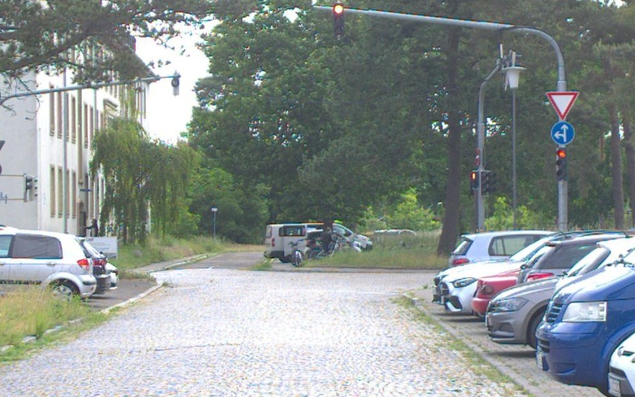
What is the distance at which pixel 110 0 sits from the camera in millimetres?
59205

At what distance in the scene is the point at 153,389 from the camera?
21153 millimetres

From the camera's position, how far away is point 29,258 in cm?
4232

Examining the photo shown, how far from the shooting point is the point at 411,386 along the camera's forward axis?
21.9 m

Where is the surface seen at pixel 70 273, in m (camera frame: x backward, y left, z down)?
(-42.28, 4.64, 1.39)

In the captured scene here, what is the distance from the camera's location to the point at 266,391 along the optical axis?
20782 mm

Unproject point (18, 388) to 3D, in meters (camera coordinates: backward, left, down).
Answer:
(-22.10, 2.95, 1.85)

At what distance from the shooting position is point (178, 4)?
6115 cm

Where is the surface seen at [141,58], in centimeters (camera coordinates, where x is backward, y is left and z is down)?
(-6473, 508, -401)

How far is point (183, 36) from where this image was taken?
60.5 metres

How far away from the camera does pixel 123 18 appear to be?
197 ft

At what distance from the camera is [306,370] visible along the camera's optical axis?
24.2m
